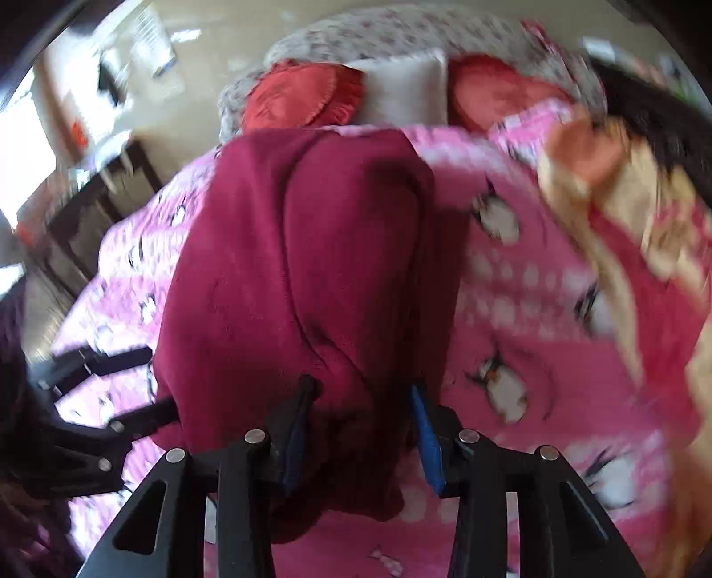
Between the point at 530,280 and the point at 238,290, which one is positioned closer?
the point at 238,290

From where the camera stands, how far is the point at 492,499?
4.9 cm

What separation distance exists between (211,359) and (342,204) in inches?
4.00

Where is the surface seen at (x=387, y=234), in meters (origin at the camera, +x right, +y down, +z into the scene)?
(0.014, -0.037, 0.121)

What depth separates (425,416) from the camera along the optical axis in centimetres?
9.0

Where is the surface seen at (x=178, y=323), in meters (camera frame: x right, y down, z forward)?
(-0.107, 0.004, 0.140)

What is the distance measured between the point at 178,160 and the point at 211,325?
176.1cm

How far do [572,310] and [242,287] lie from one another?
217 mm

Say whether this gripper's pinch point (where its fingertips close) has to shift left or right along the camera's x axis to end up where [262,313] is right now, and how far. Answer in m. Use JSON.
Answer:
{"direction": "left", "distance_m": 0.048}

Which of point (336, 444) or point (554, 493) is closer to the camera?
point (554, 493)

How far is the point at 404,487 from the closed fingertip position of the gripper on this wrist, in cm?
6.4

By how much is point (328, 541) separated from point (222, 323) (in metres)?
0.137

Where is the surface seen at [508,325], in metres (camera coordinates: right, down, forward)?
(0.103, 0.006, 0.168)

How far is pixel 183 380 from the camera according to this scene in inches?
4.77

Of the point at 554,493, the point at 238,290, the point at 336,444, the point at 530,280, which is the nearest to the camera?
the point at 554,493

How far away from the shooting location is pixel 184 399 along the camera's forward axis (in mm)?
118

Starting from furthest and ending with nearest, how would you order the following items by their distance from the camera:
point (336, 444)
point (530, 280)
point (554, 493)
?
point (530, 280) → point (336, 444) → point (554, 493)

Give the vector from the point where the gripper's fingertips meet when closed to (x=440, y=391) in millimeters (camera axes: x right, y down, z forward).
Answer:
(47, 7, 21)

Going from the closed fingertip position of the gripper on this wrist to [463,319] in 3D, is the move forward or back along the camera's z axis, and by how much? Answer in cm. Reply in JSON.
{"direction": "forward", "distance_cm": 4.1}

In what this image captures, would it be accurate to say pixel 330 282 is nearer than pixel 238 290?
Yes

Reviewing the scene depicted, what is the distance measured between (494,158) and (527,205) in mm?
57

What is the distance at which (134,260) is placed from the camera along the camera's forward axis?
316mm

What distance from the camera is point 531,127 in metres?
0.269

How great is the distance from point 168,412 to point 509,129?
1.755 ft

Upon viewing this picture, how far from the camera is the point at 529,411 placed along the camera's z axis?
14.6 cm

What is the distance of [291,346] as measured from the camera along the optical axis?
0.121 meters

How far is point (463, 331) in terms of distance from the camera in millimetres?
167
